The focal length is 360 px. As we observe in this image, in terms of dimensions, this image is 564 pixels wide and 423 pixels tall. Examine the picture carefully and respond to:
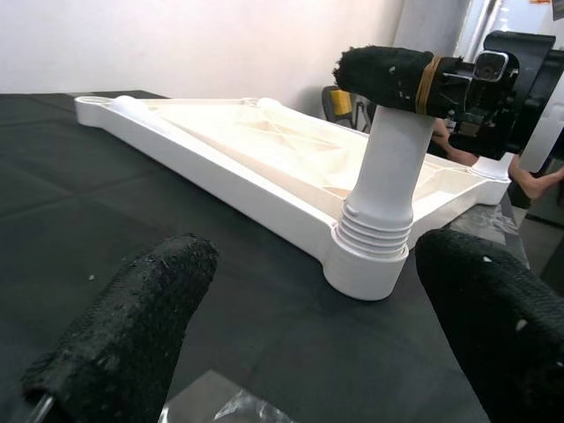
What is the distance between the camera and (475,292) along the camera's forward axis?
0.074m

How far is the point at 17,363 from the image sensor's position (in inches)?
7.11

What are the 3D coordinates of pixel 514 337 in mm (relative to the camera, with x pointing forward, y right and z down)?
(64, 42, 23)

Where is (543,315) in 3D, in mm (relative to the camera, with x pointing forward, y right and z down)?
(61, 44, 17)

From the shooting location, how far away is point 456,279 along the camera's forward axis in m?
0.081

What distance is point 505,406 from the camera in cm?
6.7

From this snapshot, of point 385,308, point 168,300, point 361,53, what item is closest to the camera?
point 168,300

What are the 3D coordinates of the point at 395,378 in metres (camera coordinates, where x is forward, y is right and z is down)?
(0.223, 0.069, 0.103)

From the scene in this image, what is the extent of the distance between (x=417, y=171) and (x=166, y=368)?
0.710 feet

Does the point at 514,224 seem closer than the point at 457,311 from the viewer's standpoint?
No

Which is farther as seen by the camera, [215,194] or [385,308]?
[215,194]

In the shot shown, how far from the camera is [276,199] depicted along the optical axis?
13.19 inches

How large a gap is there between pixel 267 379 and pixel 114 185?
0.261m

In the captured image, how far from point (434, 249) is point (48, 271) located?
0.248 m

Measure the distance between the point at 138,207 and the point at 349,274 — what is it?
0.203 meters

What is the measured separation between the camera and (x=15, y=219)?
0.284 meters

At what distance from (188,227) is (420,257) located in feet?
0.832

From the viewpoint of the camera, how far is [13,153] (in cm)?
38.4

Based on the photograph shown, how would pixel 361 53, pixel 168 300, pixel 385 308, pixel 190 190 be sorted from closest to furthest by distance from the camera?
1. pixel 168 300
2. pixel 361 53
3. pixel 385 308
4. pixel 190 190

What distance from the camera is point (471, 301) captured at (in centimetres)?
7.5

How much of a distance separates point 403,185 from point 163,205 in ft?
0.732

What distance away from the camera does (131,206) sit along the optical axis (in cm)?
33.6
